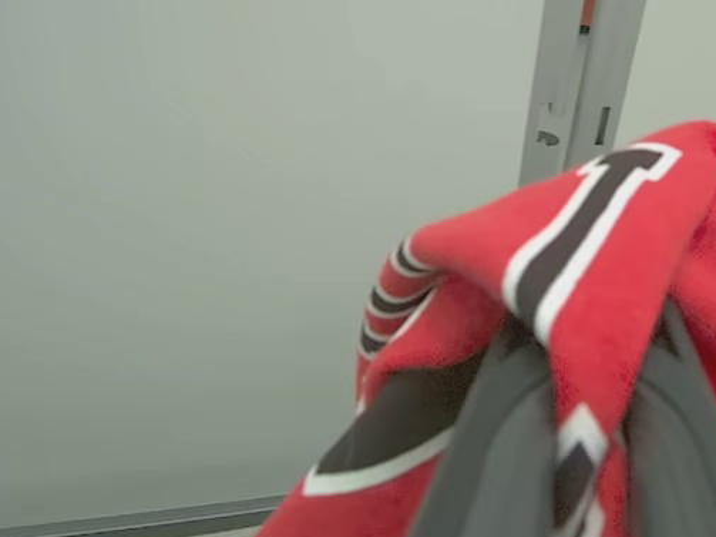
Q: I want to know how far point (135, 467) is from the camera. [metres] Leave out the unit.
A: 0.708
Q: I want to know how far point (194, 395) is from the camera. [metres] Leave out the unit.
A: 0.665
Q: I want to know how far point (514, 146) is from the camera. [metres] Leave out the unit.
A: 0.544
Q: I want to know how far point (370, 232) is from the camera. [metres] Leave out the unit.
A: 0.583
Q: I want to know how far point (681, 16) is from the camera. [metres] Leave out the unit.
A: 0.487
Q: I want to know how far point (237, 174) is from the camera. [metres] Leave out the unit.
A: 0.551
